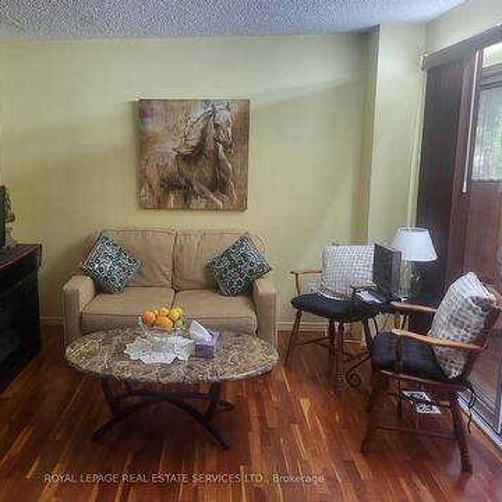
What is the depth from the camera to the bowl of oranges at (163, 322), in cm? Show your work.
Edges: (138, 322), (184, 320)
Physical size across the line of sight ~ 24.9 cm
Size in pixels = sqrt((184 - 138)**2 + (322 - 320)**2) = 46 px
Focal length ~ 480 px
Distance from the camera = focal length * physical size / size in pixels = 480 * 24.9 / 46 = 259.8 cm
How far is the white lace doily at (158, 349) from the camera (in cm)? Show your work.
Edges: (124, 349), (192, 349)
Physical size across the line of sight ~ 36.8 cm
Size in pixels = 192 - 124 = 68 px
Distance from the camera = focal length * physical size / size in pixels = 480 * 36.8 / 68 = 259.8 cm
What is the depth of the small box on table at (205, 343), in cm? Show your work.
Edges: (206, 329), (206, 358)
Physical size across the line of sight ~ 15.6 cm
Size in pixels = 358 - 329 = 29 px
Distance from the camera = focal length * physical size / size in pixels = 480 * 15.6 / 29 = 258.2 cm
